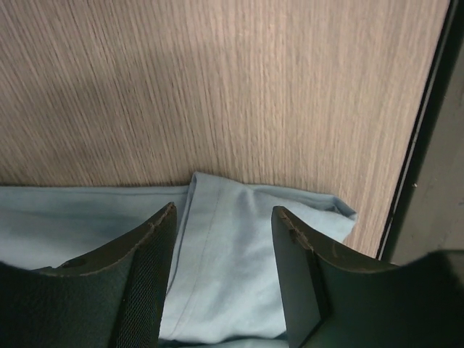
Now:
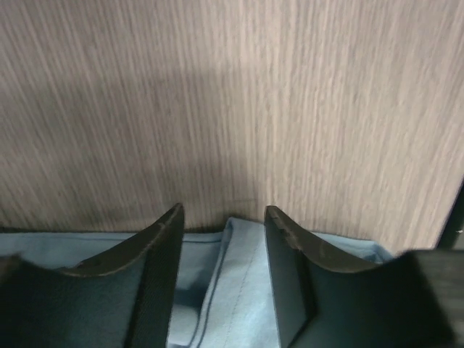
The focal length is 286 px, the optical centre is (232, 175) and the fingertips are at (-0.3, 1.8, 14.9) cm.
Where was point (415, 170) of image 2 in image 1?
[363, 126]
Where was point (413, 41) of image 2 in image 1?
[346, 5]
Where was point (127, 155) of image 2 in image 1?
[97, 115]
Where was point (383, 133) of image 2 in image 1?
[329, 91]
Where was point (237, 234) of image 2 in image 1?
[201, 185]
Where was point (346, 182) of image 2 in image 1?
[299, 138]
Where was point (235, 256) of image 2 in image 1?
[200, 205]
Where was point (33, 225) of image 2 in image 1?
[23, 180]
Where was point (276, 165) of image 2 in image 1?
[231, 123]
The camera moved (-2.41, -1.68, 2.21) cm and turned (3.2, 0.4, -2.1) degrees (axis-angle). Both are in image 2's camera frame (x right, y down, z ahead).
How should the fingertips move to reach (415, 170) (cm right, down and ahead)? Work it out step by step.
Same point in image 1: (363, 126)
Lens distortion: small
With the camera's turn undone = (363, 126) rotated by (-3.2, -0.4, 2.1) degrees = (361, 147)
Parallax in x = 361 - 415 = -54 px
Pixels from centre = 361 - 232 = 129 px
Depth = (focal length * move right - pixels from centre * move ahead) / parallax = (286 * (-2.41) - 129 * 2.21) / (-54) = (-689.26 - 285.09) / (-54) = -974.35 / (-54) = 18.0 cm
Right of the camera = (x - centre x) * depth / focal length = (415 - 232) * 18.0 / 286 = 11.5 cm
Down from the camera = (y - centre y) * depth / focal length = (170 - 175) * 18.0 / 286 = -0.3 cm
Offset = (right, down, depth) - fingertips = (11.5, -0.3, 18.0) - (-0.3, 1.8, 14.9) = (11.8, -2.1, 3.1) cm
Between the fingers? no
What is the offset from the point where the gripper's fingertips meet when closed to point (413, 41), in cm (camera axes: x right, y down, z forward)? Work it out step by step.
Same point in image 1: (346, 5)
Lens distortion: small
With the camera's turn undone = (346, 5) rotated by (-3.2, -0.4, 2.1) degrees = (346, 30)
Parallax in x = 346 - 413 = -67 px
Pixels from centre = 346 - 232 = 114 px
Depth = (focal length * move right - pixels from centre * move ahead) / parallax = (286 * (-2.41) - 114 * 2.21) / (-67) = (-689.26 - 251.94) / (-67) = -941.2 / (-67) = 14.0 cm
Right of the camera ~ 9.0 cm
Down from the camera ~ -6.7 cm
Offset = (right, down, depth) - fingertips = (9.0, -6.7, 14.0) - (-0.3, 1.8, 14.9) = (9.3, -8.5, -0.9) cm
Between the fingers? no
